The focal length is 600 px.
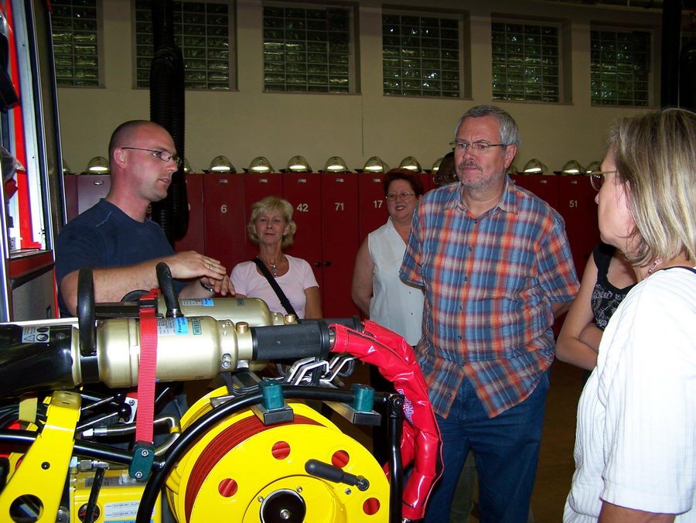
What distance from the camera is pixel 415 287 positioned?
122 inches

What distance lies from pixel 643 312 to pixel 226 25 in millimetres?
9361

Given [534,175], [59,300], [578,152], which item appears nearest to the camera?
[59,300]

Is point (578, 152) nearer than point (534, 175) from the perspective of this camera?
No

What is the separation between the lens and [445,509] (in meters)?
2.21

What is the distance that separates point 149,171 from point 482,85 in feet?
28.6

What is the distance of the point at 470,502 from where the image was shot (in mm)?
2836

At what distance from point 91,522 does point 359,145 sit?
8.76m

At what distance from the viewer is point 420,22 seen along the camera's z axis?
33.0 feet

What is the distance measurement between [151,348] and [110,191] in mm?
1466

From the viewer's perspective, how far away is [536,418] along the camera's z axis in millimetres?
2172

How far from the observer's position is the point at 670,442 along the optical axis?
905 mm

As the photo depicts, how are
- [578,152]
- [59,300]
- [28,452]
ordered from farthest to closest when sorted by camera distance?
[578,152] > [59,300] > [28,452]

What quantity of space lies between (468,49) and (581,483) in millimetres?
9902

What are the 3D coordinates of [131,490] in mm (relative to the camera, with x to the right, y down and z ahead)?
(-412, 435, 1139)

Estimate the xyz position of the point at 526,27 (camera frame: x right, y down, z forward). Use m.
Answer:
(3.12, -4.10, 10.50)

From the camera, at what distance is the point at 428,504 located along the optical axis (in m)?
2.17

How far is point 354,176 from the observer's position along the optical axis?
311 inches

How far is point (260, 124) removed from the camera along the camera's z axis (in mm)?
9078

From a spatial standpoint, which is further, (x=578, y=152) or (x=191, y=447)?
(x=578, y=152)

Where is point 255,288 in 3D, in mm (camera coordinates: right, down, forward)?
(-539, 160, 3494)

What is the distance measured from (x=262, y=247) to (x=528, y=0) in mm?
8519

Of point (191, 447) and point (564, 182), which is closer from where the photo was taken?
point (191, 447)
